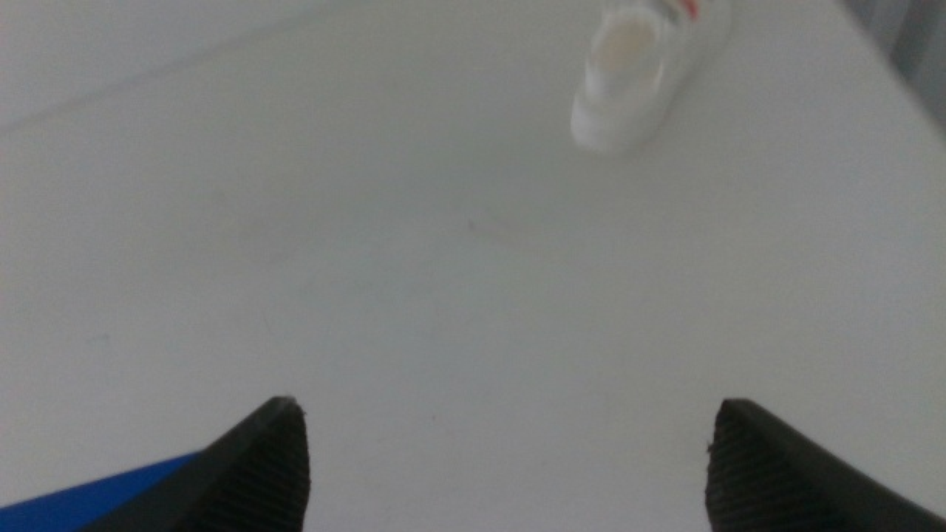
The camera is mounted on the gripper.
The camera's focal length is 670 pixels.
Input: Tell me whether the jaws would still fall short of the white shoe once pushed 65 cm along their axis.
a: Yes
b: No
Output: b
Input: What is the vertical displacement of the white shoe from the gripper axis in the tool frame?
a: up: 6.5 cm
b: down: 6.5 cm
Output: a
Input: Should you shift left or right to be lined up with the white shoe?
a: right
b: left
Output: a
